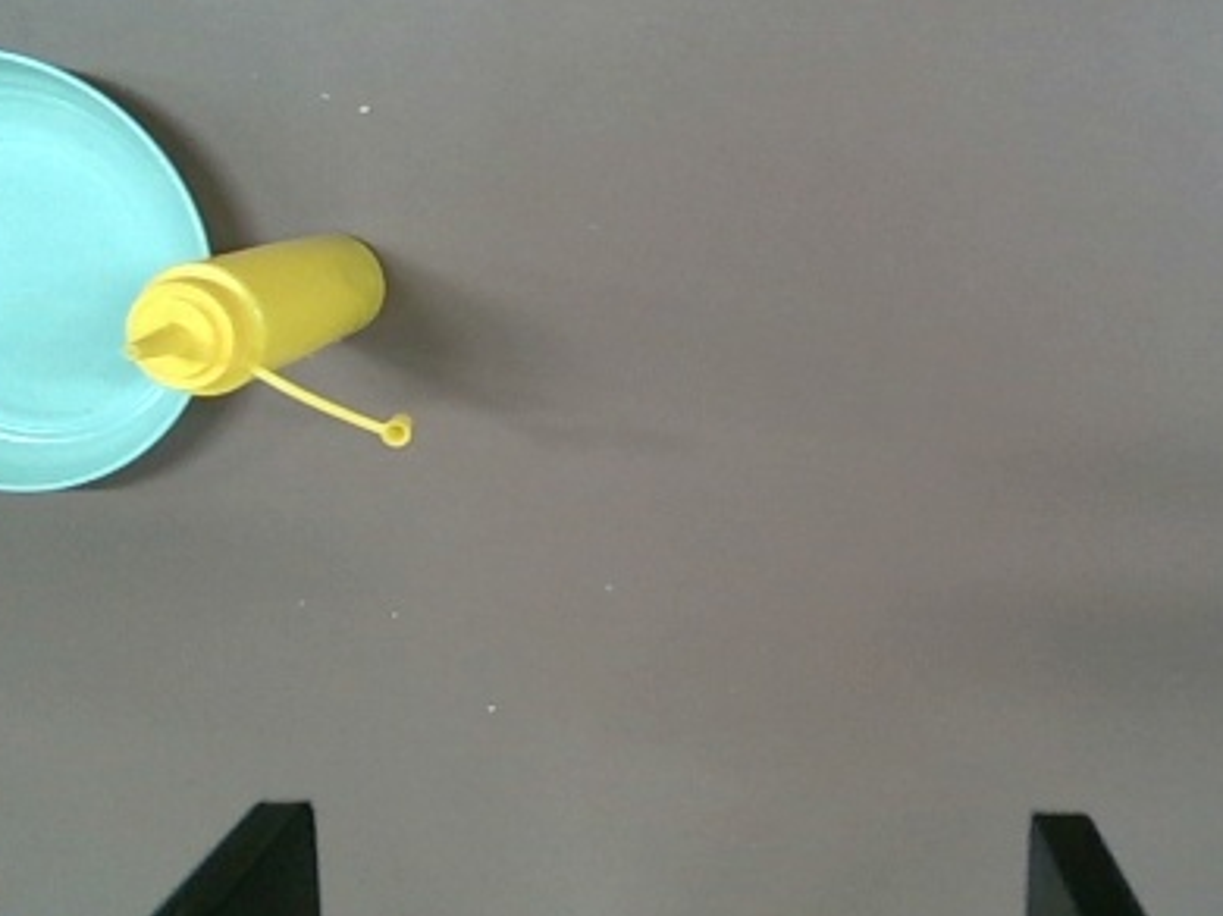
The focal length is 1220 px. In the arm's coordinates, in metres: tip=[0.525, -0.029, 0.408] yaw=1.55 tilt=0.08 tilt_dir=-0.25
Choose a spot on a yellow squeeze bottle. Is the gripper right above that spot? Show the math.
Yellow squeeze bottle: pixel (214, 327)
Spot straight below the gripper: (747, 354)
Error right in the picture ≈ -0.179 m
Error up in the picture ≈ 0.036 m
Picture right, in the arm's axes = (cos(yaw), sin(yaw)) = (cos(1.55), sin(1.55)) = (0.021, 1.000)
Picture up, in the arm's axes = (-sin(yaw), cos(yaw)) = (-1.000, 0.021)
Move = error right * picture right + error up * picture up = -0.179 * (0.021, 1.000) + 0.036 * (-1.000, 0.021) = (-0.040, -0.178) m
New position = tip + move = (0.525, -0.029) + (-0.040, -0.178) = (0.485, -0.207) m
Length of the move = sqrt((-0.040)^2 + (-0.178)^2) = 0.182 m
Lined up (within 0.02 m)? 0.182 >= 0.02, so no
